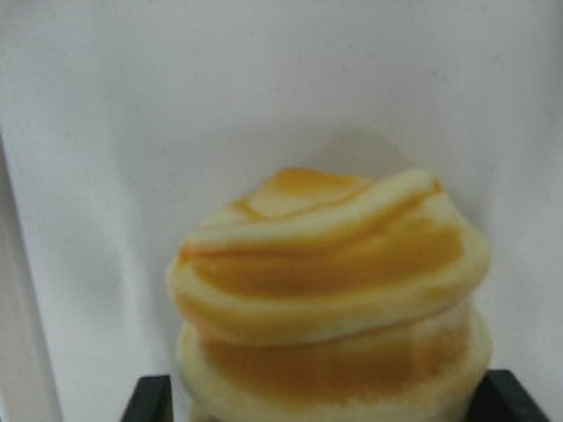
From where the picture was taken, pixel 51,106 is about 0.149 m away.
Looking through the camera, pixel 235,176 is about 0.149 m away.
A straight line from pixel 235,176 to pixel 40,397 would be 0.096 m long.
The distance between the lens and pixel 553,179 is 0.136 m.
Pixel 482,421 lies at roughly 0.150 m from the camera.
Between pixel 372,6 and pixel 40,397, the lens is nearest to pixel 372,6.
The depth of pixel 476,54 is 0.126 m.
